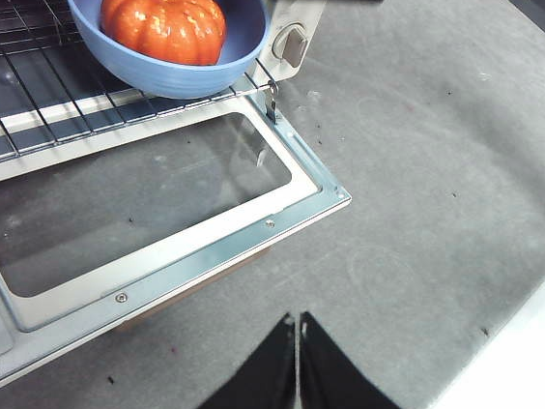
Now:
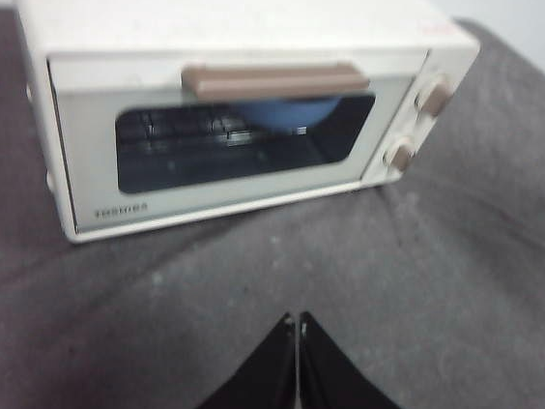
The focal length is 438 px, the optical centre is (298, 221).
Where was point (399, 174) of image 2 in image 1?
[294, 69]
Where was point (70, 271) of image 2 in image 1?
out of view
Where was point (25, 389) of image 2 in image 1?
out of view
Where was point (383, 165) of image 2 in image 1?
[274, 59]
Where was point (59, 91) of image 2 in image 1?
out of view
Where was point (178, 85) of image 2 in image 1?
out of view
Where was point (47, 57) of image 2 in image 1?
out of view
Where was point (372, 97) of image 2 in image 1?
out of view
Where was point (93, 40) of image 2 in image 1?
out of view
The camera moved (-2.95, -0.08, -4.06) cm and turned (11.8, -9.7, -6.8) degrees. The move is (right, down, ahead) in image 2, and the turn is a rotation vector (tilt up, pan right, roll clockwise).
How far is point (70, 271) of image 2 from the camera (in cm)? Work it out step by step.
In image 1: out of view, so can't triangulate
Depth ≈ 37.2 cm
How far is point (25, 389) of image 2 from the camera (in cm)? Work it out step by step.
In image 1: out of view, so can't triangulate
Depth ≈ 30.7 cm
